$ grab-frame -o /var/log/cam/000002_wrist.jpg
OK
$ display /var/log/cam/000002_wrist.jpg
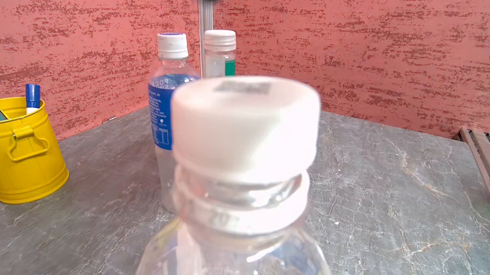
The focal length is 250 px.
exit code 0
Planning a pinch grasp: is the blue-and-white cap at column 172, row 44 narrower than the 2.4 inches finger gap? yep
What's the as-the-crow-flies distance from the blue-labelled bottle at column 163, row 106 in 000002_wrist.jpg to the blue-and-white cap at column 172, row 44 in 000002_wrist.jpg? approx. 2.3 inches
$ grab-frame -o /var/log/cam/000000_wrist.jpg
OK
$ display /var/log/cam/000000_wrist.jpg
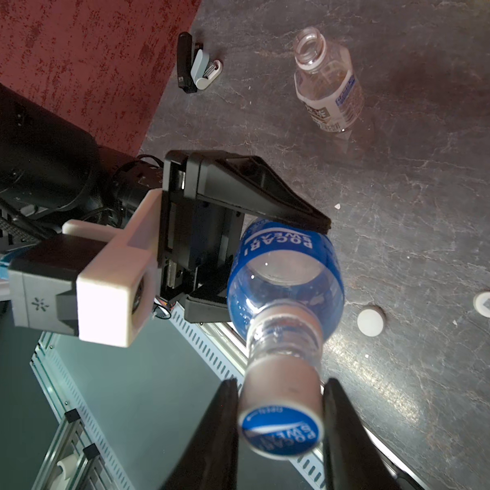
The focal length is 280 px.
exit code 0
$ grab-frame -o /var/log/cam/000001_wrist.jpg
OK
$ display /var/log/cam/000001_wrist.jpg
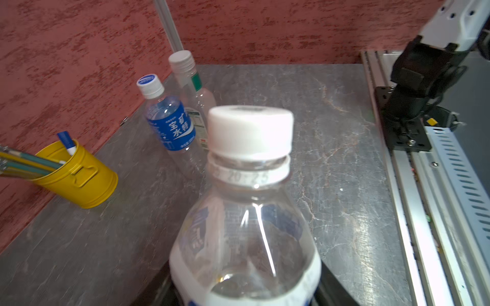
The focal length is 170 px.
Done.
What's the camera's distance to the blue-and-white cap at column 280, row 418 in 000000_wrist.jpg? approx. 3.1 inches
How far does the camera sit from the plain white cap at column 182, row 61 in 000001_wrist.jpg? approx. 11.1 inches
